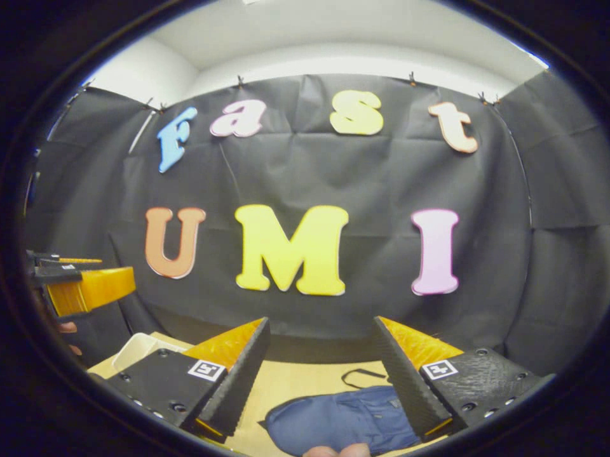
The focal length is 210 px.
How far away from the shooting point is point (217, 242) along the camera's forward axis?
69.5cm

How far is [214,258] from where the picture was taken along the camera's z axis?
2.266ft

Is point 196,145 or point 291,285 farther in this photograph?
point 196,145

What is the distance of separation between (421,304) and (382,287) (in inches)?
6.70

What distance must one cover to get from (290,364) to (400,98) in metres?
1.347

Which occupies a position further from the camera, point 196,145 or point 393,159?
point 196,145

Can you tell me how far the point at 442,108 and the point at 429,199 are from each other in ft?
1.684

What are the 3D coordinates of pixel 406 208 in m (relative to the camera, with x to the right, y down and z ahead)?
(0.333, -0.083, 0.635)

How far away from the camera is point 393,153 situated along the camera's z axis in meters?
0.652

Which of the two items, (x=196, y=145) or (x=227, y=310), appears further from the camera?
(x=196, y=145)

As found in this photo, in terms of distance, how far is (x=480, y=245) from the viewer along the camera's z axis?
578mm

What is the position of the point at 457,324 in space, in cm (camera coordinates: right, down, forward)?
(58.1, 39.8, 55.6)

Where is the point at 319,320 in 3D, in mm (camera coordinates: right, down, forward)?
(47, 337, 621)

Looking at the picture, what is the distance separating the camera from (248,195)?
0.689 meters

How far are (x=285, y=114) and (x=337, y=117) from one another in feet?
0.652

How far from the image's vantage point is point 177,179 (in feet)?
2.470

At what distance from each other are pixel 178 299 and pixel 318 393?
2.171 feet

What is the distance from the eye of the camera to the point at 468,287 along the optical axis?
1.850 feet

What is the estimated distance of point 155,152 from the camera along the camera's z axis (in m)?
0.781

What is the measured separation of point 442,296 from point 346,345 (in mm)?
392

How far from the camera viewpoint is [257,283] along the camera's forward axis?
2.166 feet
